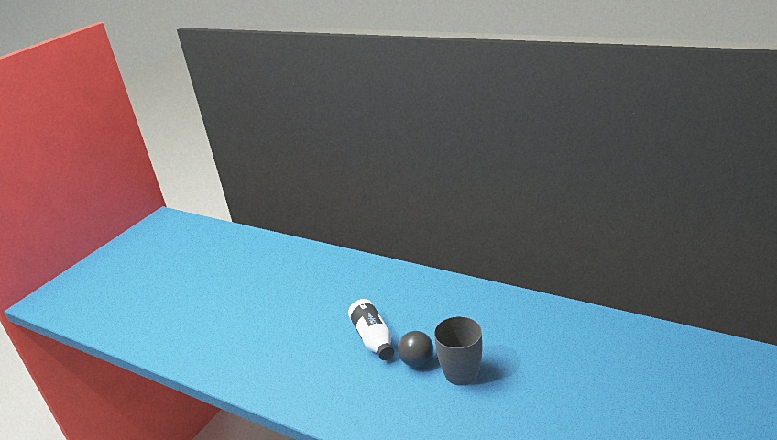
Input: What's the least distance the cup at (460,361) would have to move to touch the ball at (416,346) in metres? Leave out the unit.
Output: 0.016
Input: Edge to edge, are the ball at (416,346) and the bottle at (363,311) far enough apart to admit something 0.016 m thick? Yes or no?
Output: no
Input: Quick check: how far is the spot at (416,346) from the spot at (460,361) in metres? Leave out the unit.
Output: 0.094
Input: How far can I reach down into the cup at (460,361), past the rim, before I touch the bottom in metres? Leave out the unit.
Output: 0.092
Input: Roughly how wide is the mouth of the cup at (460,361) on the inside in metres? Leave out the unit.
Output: 0.080
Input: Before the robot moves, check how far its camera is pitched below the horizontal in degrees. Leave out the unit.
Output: 31
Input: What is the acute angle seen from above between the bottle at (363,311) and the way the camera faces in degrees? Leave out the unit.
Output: 17
